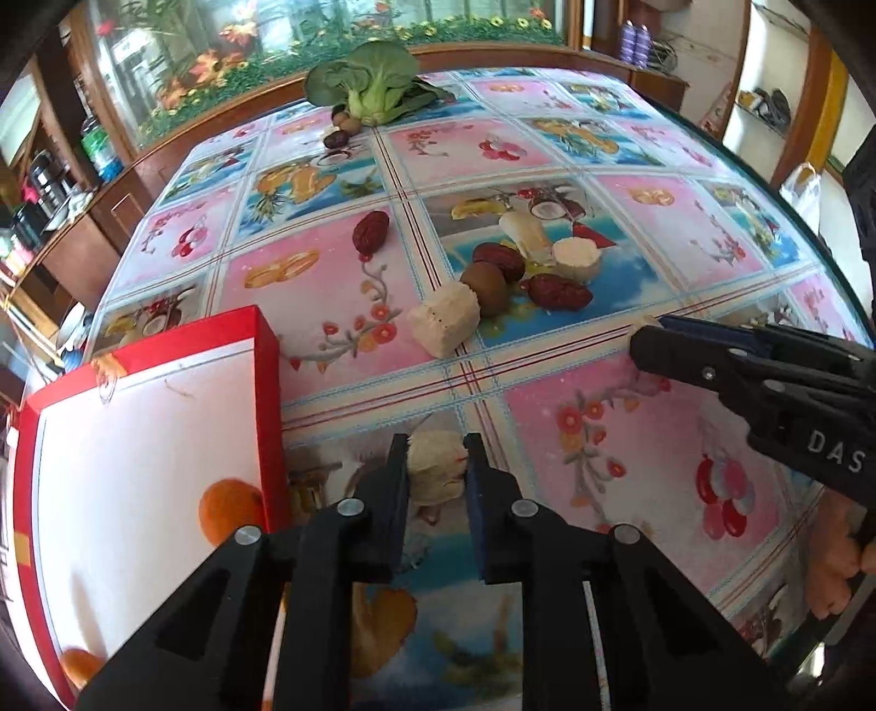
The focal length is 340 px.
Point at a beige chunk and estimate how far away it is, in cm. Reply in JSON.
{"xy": [445, 319], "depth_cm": 13.4}
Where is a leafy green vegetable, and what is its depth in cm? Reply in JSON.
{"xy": [378, 85], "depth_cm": 26.0}
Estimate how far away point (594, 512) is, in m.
0.111
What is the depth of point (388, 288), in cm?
17.4
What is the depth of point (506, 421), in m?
0.134
